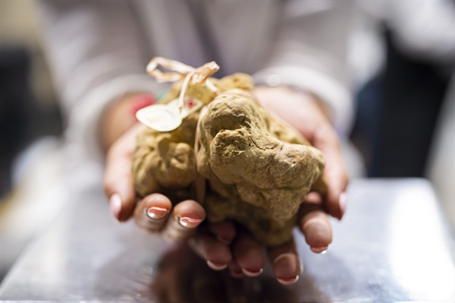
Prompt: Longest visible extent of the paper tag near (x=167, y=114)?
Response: about 46 mm

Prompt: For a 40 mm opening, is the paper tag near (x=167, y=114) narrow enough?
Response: yes

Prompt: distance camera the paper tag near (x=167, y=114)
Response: about 492 mm

